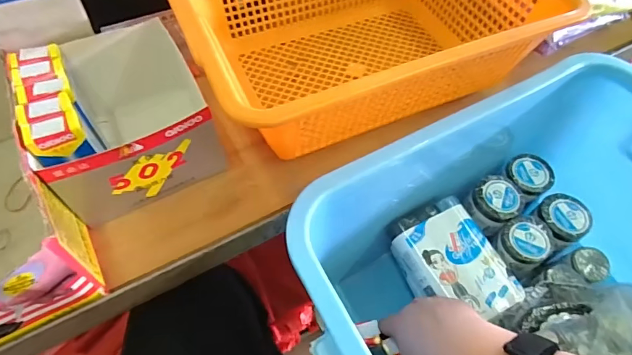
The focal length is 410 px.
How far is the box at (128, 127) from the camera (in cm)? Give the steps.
Edge pixels: (76, 40), (137, 208)
Physical size ≈ 17.2 cm
Apparent size = sqrt((137 - 76)^2 + (208 - 40)^2) = 179 px
Distance from the camera = focal length * physical size / apparent size = 410 * 17.2 / 179 = 39.4 cm
